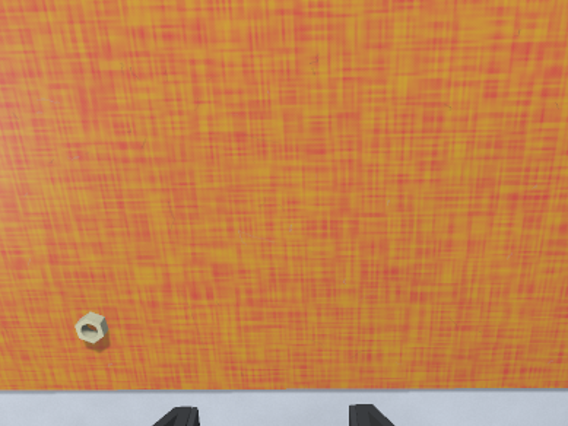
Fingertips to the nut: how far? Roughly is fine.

9 cm

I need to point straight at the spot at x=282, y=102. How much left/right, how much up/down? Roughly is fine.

0 cm to the right and 7 cm up

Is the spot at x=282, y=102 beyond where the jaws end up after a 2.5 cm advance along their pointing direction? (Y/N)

Y

